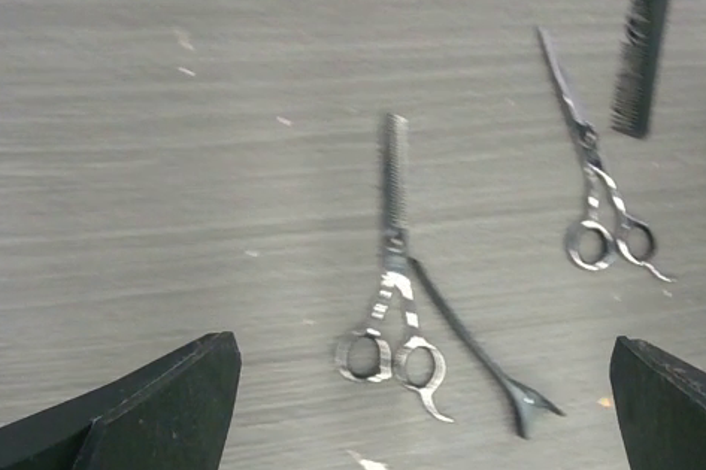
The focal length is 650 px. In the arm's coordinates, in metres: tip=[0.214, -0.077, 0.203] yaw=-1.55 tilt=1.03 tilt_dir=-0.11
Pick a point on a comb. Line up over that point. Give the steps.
Comb: at (650, 14)
Where the gripper would land: (348, 355)
Error right in the picture: about 0.182 m
Error up in the picture: about 0.210 m
Picture right, in the arm's axes = (cos(yaw), sin(yaw)) = (cos(-1.55), sin(-1.55)) = (0.021, -1.000)
Picture up, in the arm's axes = (-sin(yaw), cos(yaw)) = (1.000, 0.021)
Move = error right * picture right + error up * picture up = 0.182 * (0.021, -1.000) + 0.210 * (1.000, 0.021) = (0.214, -0.178) m
New position = tip + move = (0.214, -0.077) + (0.214, -0.178) = (0.428, -0.255) m
Distance to move = sqrt(0.214^2 + (-0.178)^2) = 0.278 m
Lined up already (within 0.02 m)? 0.278 >= 0.02, so no
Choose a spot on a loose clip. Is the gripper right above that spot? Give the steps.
Loose clip: at (521, 397)
Where the gripper would land: (348, 355)
Error right in the picture: about 0.096 m
Error up in the picture: about -0.023 m
Picture right, in the arm's axes = (cos(yaw), sin(yaw)) = (cos(-1.55), sin(-1.55)) = (0.021, -1.000)
Picture up, in the arm's axes = (-sin(yaw), cos(yaw)) = (1.000, 0.021)
Move = error right * picture right + error up * picture up = 0.096 * (0.021, -1.000) + (-0.023) * (1.000, 0.021) = (-0.021, -0.096) m
New position = tip + move = (0.214, -0.077) + (-0.021, -0.096) = (0.193, -0.173) m
Distance to move = sqrt((-0.021)^2 + (-0.096)^2) = 0.098 m
Lined up (within 0.02 m)? 0.098 >= 0.02, so no
